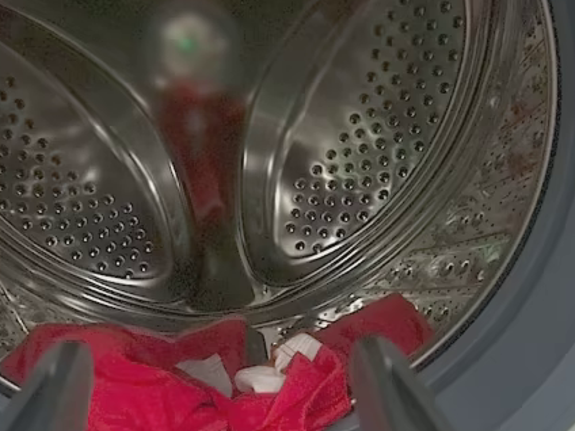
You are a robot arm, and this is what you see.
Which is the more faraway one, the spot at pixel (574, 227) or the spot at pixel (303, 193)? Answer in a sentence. It's the spot at pixel (303, 193).
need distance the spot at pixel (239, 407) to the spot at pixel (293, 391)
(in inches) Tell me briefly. About 1.2in apart.
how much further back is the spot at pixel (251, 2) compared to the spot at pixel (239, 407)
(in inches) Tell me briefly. 7.5in, approximately.
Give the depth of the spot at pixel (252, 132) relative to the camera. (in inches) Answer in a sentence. The spot at pixel (252, 132) sits about 22.6in away.
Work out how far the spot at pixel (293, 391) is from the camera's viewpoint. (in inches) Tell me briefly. Roughly 13.2in.
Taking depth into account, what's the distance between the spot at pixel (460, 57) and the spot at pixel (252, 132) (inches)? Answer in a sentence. My estimate is 6.9in.
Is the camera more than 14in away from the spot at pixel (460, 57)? yes
